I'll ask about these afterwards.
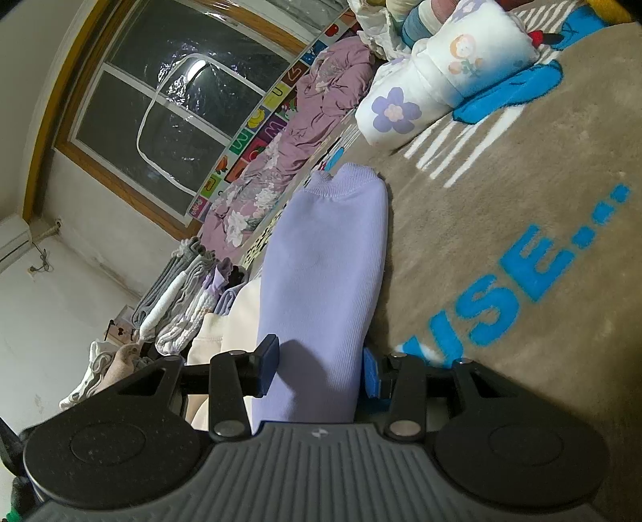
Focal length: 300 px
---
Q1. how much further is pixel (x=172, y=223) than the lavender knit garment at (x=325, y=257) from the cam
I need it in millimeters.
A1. by 1726 mm

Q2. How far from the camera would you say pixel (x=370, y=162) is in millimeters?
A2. 328 mm, roughly.

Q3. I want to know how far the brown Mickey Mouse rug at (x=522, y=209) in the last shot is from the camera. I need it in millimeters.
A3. Depth: 93 mm.

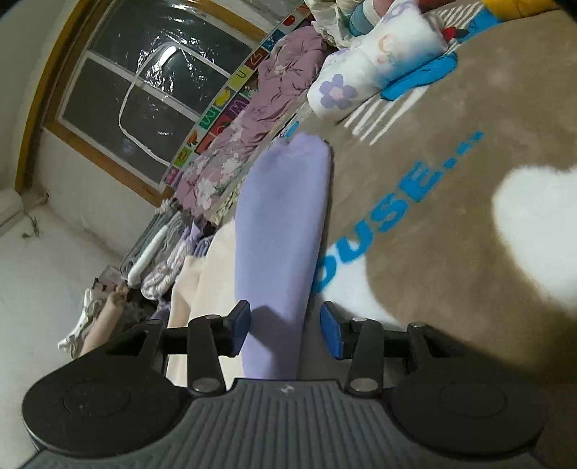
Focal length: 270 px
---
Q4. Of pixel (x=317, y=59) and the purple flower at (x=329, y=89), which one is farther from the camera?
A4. Pixel (x=317, y=59) is further.

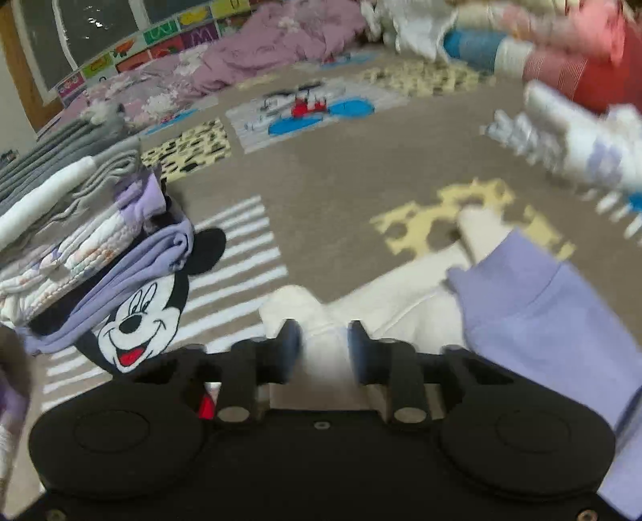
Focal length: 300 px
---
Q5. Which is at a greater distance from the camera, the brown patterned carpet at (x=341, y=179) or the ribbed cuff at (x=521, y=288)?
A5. My answer is the brown patterned carpet.

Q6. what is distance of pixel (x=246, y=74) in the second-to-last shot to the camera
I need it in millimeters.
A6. Somewhere near 1443 mm.

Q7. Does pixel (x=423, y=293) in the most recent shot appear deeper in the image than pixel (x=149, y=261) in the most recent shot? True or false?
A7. False

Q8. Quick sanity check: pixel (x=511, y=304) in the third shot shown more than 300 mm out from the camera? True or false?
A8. False

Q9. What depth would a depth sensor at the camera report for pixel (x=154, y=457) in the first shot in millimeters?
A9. 42 mm from the camera.

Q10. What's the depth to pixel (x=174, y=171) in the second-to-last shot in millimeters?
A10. The depth is 1789 mm.

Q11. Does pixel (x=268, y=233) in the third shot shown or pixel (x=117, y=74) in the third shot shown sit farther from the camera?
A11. I'd go with pixel (x=117, y=74) in the third shot shown.

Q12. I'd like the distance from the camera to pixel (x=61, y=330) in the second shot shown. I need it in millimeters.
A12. Somewhere near 1355 mm.

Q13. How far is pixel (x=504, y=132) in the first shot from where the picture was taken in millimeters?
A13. It's roughly 124 mm from the lens.

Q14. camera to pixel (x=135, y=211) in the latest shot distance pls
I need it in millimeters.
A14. Its depth is about 244 mm.

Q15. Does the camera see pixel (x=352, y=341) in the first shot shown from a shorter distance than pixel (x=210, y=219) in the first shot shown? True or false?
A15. True

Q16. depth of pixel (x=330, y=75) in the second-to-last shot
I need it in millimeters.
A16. Looks like 289 mm.

